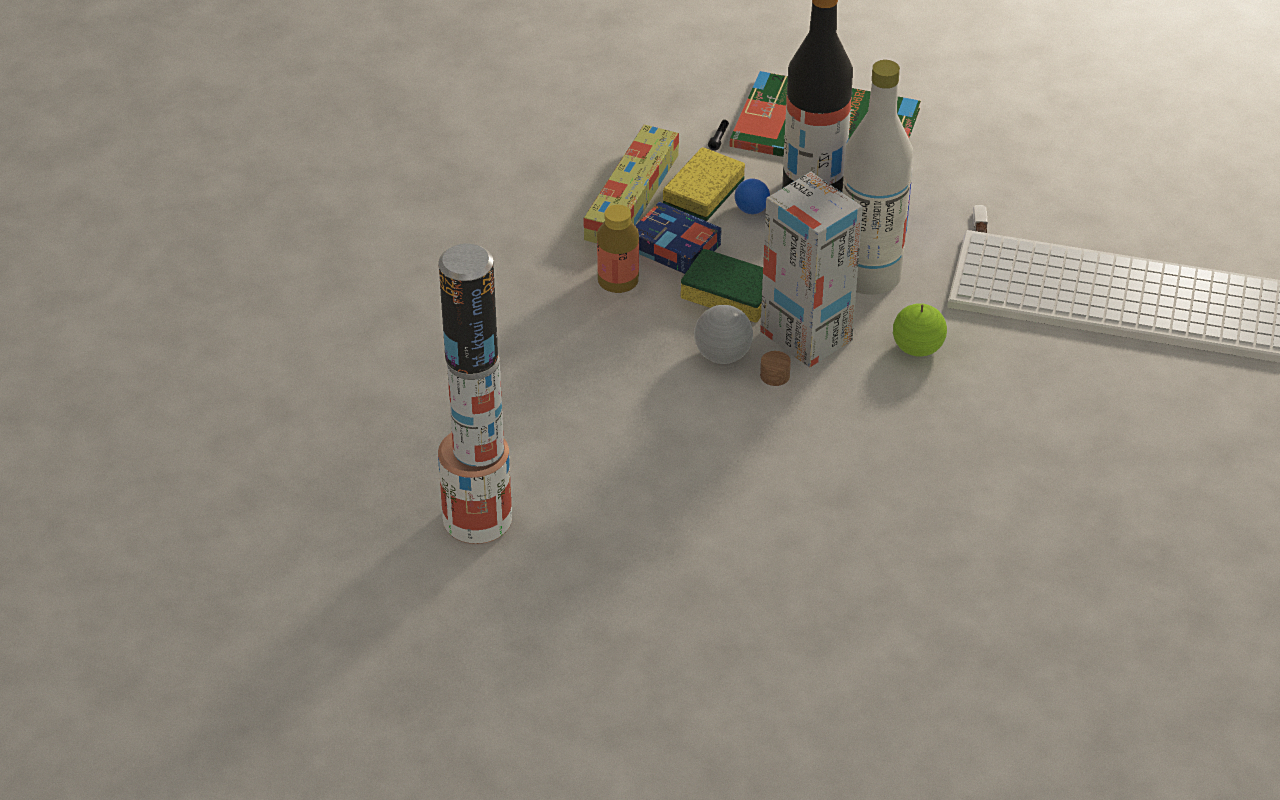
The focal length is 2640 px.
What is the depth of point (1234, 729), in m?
2.622
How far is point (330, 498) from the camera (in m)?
2.847
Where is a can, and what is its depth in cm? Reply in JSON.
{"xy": [468, 308], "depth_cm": 256.4}
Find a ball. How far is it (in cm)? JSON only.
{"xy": [723, 334], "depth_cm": 295.0}
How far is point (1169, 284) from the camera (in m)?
3.068
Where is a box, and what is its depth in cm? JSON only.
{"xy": [810, 268], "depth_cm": 289.4}
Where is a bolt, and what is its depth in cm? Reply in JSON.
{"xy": [718, 136], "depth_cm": 327.1}
